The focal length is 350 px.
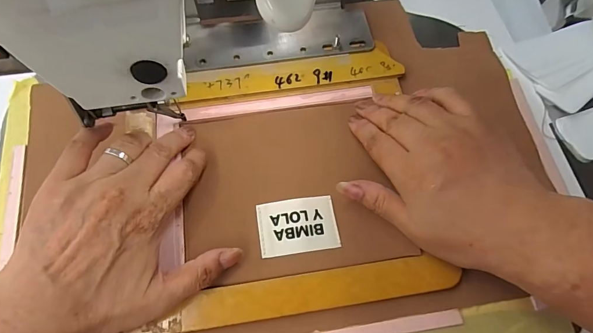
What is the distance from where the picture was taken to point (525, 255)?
0.20 metres

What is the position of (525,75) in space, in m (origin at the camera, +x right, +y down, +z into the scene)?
(0.208, -0.082, 0.326)

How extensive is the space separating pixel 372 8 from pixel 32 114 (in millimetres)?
333

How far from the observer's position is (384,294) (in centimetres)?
24.2

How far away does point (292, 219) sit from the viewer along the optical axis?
0.27 m

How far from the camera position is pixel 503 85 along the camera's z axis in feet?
1.06

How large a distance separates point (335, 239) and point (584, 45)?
0.30 meters

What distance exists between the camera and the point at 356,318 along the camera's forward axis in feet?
0.78

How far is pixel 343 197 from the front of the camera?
0.28m

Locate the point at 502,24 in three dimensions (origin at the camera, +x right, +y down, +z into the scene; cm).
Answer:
(20.3, -14.1, 35.4)

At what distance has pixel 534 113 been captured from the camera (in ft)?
1.03

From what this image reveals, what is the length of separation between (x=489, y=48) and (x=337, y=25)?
14.8 centimetres

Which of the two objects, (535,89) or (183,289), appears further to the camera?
(535,89)

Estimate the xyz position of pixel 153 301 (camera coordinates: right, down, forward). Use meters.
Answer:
(-0.089, 0.085, 0.217)

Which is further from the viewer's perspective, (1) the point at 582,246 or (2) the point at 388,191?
(2) the point at 388,191

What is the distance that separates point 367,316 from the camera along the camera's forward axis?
239mm

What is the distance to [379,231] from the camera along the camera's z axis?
10.42 inches

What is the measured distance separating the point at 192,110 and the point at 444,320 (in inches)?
9.84

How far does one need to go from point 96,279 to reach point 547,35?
0.43m

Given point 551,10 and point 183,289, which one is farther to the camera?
point 551,10

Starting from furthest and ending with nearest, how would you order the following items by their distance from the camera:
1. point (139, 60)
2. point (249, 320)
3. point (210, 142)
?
point (210, 142) > point (249, 320) > point (139, 60)

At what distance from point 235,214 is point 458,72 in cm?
23.7

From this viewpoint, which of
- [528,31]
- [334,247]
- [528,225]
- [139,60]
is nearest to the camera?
[139,60]
